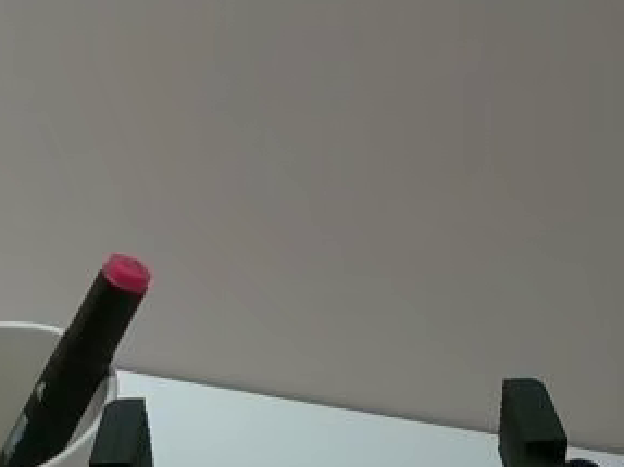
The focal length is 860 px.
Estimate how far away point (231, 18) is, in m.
0.377
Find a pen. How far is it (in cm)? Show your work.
Pixel: (77, 370)
Edge pixels: (46, 363), (99, 392)
Size in the image = √((99 − 46)² + (392 − 363)²) = 60 px
Actual size ≈ 1.9 cm
Distance = focal length × actual size / size in the image = 860 × 1.9 / 60 = 27.2 cm
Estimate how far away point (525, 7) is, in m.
0.341
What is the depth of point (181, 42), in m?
0.388
